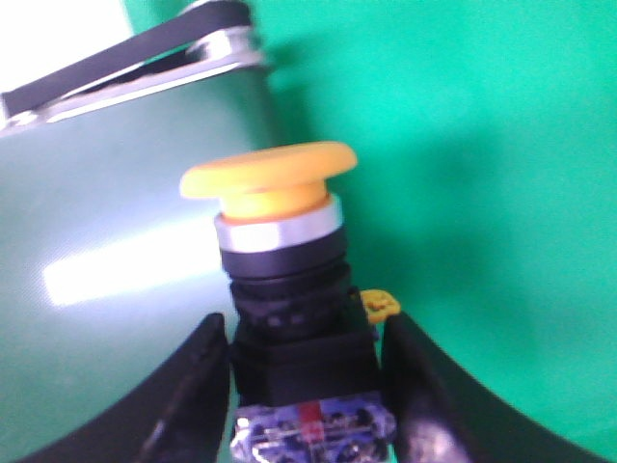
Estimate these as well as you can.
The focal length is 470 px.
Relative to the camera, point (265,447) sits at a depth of 94 mm.
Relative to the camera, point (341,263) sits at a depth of 102 mm.
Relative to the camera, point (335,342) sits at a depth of 95 mm.
